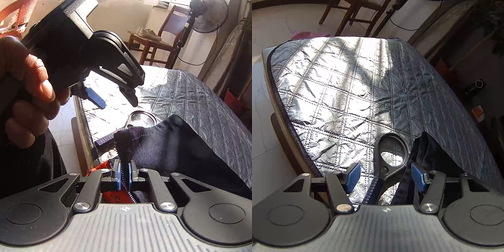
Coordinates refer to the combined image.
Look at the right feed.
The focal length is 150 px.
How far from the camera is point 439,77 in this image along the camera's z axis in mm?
619

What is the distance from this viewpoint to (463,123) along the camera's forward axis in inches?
20.06

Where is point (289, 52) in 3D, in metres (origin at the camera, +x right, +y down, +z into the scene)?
(-0.202, -0.167, 0.250)

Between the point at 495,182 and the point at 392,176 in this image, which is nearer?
the point at 392,176

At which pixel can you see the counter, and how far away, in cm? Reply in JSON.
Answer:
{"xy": [340, 108], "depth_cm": 25.7}

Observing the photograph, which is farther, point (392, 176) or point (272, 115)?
point (272, 115)

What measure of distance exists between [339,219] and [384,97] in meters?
0.301

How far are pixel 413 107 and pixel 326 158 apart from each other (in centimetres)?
25.9

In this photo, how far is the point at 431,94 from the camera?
470 mm

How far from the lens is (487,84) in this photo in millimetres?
1094

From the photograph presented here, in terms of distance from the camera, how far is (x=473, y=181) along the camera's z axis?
0.245 feet

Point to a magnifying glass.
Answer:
(392, 153)

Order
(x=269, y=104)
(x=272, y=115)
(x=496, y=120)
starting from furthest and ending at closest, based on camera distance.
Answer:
(x=496, y=120), (x=269, y=104), (x=272, y=115)

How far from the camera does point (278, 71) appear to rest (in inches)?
8.59

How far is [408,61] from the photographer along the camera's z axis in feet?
1.700

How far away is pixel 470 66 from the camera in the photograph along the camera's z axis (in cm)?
115.0

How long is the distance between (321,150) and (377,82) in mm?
221

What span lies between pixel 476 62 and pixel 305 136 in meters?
1.548

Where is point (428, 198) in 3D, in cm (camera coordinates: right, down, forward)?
(2.6, 3.7, 6.5)
